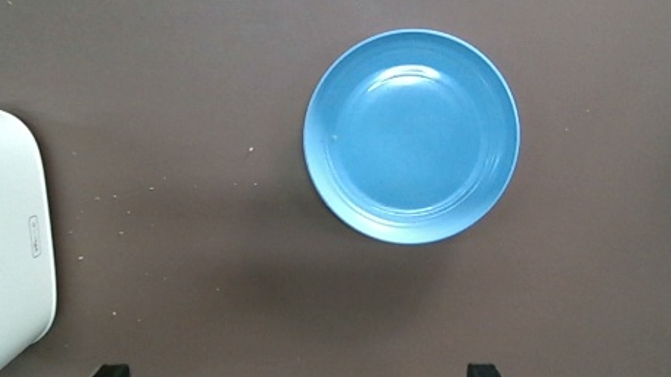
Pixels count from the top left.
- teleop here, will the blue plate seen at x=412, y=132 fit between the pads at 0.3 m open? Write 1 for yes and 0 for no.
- 1
